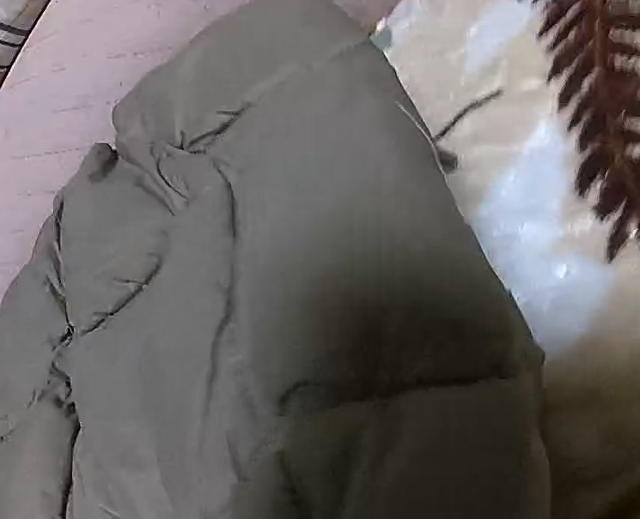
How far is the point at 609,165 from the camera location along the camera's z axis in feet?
0.486

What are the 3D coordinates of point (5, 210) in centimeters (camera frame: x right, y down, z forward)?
(-29.1, -6.4, 43.2)

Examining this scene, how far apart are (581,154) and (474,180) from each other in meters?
0.042

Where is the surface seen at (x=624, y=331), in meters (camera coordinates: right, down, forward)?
(0.081, 0.016, 0.124)

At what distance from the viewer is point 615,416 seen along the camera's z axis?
4.59 inches

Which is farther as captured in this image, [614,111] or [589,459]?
[614,111]

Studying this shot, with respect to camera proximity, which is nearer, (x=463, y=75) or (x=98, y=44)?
(x=463, y=75)

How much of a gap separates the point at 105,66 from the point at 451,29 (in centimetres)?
25.0

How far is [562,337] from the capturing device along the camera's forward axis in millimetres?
137

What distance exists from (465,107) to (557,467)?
0.149 meters

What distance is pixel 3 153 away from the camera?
1.364ft

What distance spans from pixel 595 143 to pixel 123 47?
1.068 ft

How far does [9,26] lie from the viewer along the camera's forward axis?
1.243 feet

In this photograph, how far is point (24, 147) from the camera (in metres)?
0.404

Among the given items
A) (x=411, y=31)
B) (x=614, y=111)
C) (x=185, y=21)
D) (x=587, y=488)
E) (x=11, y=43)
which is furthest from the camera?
(x=11, y=43)

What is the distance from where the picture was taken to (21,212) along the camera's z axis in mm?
428

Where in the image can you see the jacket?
(296, 292)

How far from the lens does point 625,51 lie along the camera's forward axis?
0.529ft
